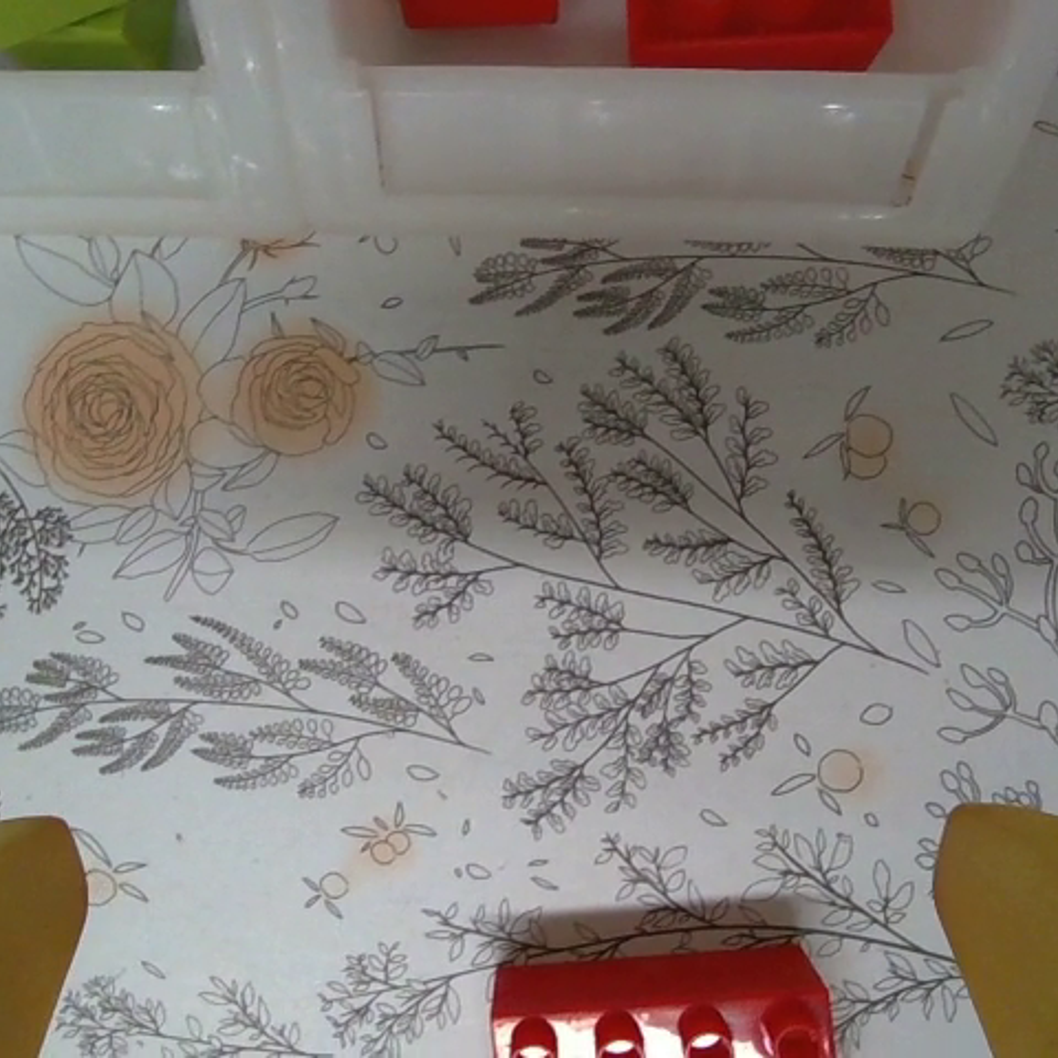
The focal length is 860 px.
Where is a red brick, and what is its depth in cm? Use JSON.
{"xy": [660, 1008], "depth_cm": 16.0}
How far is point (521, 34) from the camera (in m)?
0.181
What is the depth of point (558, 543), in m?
0.181
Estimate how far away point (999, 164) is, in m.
0.140
